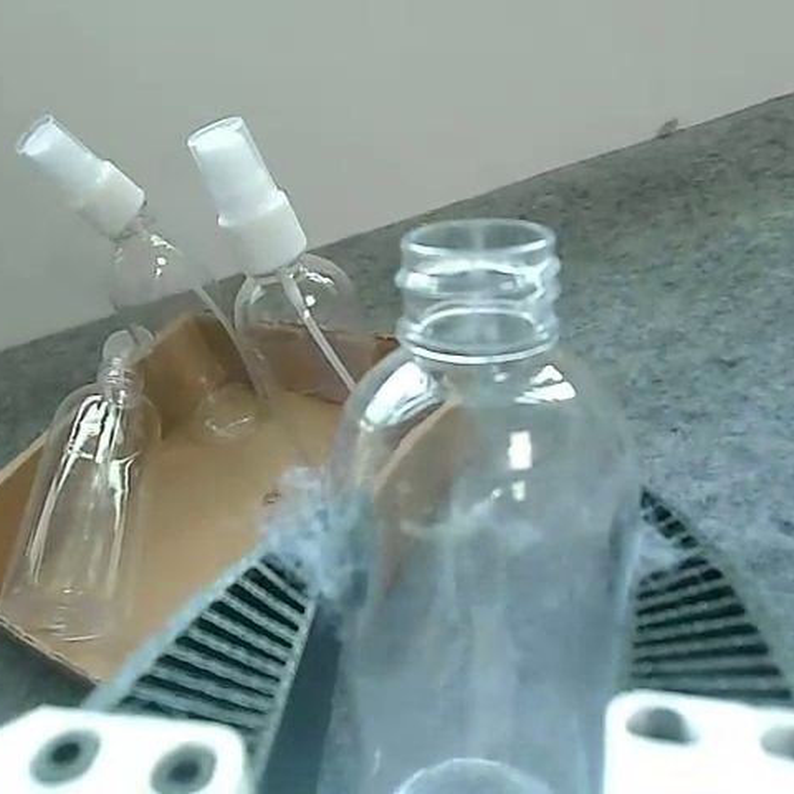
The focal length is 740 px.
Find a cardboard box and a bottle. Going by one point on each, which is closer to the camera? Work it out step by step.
Cardboard box: at (210, 487), depth ≈ 31.2 cm
Bottle: at (75, 558), depth ≈ 28.4 cm
Compare the depths: 28.4 < 31.2
Answer: bottle
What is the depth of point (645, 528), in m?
0.111
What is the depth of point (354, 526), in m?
0.113
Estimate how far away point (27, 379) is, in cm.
42.6
